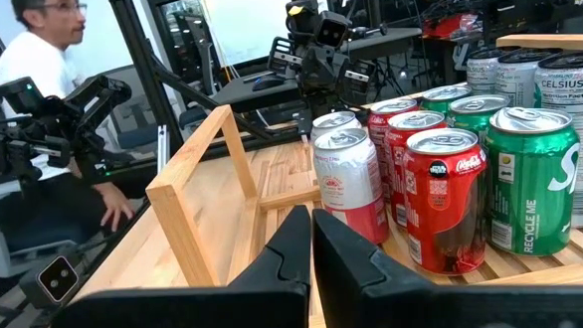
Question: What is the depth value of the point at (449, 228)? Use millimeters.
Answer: Roughly 267 millimeters

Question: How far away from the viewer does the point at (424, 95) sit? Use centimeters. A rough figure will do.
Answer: Roughly 40 centimeters

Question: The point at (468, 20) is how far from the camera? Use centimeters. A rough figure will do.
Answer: Roughly 240 centimeters

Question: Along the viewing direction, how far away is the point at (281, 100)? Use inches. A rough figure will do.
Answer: Roughly 45 inches

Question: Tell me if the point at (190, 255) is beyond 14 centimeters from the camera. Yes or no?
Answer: Yes

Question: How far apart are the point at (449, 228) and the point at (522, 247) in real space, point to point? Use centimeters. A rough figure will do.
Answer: Roughly 8 centimeters

